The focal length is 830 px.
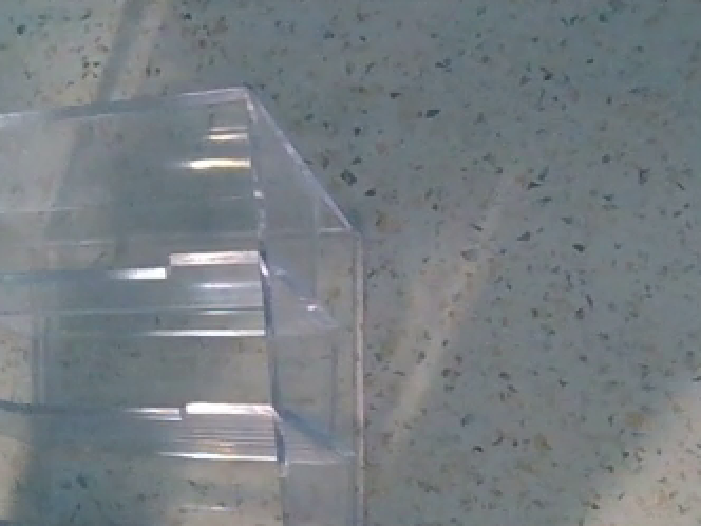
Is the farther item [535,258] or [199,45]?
[199,45]

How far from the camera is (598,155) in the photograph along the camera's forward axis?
0.687 ft

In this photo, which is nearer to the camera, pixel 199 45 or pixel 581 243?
pixel 581 243

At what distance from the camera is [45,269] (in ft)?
0.85

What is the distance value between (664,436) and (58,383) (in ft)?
0.58

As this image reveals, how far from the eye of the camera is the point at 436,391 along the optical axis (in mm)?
218

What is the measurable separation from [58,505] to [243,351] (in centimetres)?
8.1

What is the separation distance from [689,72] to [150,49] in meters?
0.15

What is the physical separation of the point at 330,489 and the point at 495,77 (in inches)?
4.54

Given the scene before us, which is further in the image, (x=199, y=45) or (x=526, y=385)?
(x=199, y=45)

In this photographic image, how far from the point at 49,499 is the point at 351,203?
0.13 m

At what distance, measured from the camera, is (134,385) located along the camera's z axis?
9.75 inches

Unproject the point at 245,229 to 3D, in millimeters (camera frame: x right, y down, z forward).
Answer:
(-30, -9, 238)

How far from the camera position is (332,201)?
0.22 meters

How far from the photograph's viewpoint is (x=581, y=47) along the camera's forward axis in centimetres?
21.3

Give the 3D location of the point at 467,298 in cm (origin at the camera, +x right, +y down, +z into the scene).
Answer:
(3.1, 1.0, 21.7)

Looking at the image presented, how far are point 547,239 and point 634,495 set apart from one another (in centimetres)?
6.8

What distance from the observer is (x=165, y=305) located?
0.24 meters

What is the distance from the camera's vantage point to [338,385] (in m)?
0.21

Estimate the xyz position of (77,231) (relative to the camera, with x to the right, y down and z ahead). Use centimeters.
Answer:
(-8.4, -0.9, 25.8)

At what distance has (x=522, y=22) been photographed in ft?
0.72
